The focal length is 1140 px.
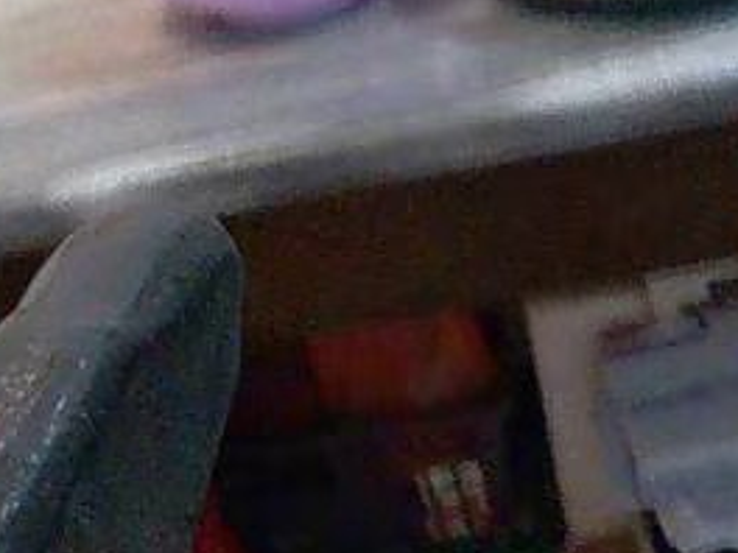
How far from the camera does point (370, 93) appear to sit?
365 mm

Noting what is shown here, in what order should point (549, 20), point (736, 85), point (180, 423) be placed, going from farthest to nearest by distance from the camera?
point (549, 20), point (736, 85), point (180, 423)

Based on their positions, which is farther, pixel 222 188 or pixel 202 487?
pixel 222 188

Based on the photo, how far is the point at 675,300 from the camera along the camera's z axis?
3.017 feet

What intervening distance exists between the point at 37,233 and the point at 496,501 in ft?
2.62

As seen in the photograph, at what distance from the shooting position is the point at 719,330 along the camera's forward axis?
2.968 ft

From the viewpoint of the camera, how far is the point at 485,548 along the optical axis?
3.705 feet

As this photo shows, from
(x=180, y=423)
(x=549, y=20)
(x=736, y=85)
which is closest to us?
(x=180, y=423)

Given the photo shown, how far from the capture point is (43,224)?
0.36 metres

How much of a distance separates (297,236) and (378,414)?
2.323 feet

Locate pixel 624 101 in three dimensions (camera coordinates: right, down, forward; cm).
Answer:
(7.6, -5.2, 33.0)

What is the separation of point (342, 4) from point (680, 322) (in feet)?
1.93

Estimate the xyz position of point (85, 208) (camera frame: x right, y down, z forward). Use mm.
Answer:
(-86, -21, 358)

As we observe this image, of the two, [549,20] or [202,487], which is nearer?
[202,487]

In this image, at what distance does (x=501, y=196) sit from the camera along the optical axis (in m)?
0.35

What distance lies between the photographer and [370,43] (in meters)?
0.40

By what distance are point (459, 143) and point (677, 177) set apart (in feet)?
0.23

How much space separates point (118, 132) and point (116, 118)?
0.01 metres

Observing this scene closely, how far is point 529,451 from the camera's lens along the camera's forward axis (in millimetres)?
1067

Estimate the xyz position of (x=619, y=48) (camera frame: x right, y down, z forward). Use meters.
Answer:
(0.079, -0.072, 0.351)

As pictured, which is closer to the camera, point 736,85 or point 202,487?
point 202,487

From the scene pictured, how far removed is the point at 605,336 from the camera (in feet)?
3.09
